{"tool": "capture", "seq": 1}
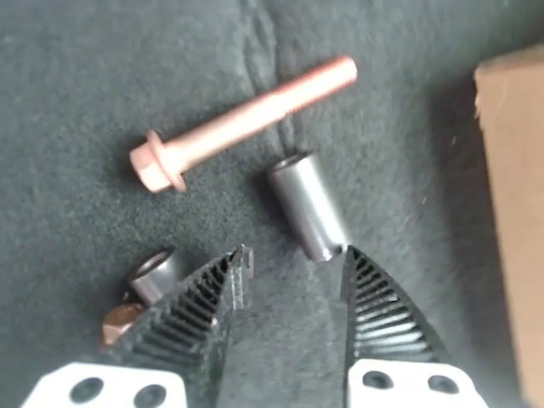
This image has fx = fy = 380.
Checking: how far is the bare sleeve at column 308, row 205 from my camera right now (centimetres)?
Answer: 12.2 centimetres
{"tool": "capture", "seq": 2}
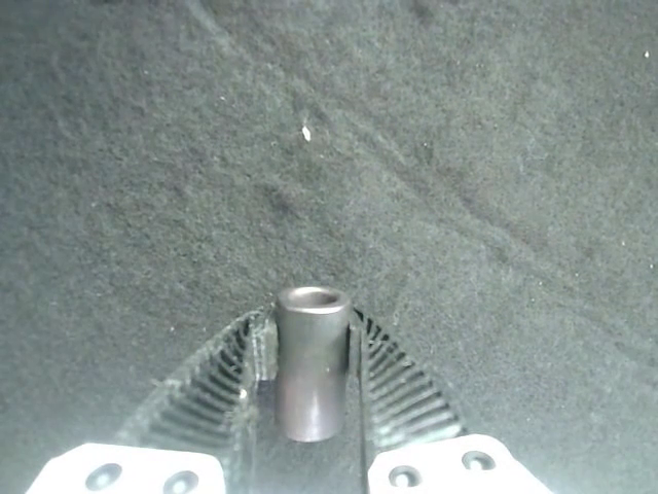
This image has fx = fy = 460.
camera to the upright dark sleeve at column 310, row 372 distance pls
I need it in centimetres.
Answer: 11.5 centimetres
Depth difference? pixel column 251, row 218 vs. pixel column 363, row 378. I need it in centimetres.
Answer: 3.6 centimetres
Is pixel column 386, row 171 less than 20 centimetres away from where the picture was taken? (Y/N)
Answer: Y
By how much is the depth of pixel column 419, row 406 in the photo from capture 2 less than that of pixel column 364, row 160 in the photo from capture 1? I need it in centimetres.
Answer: 4.1 centimetres
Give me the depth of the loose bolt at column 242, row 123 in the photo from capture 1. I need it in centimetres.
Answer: 11.4 centimetres
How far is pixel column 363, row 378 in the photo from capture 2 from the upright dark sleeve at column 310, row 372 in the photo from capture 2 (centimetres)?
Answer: 2.0 centimetres
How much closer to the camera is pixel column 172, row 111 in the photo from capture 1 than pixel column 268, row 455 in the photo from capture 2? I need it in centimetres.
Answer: 2.0 centimetres
